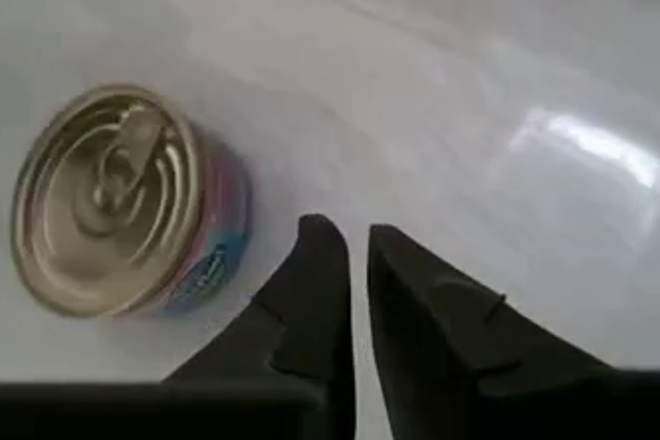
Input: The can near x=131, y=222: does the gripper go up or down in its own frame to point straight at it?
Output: Down
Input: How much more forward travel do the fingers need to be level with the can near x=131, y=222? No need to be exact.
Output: 10 cm
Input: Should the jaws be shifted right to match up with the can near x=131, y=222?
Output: No
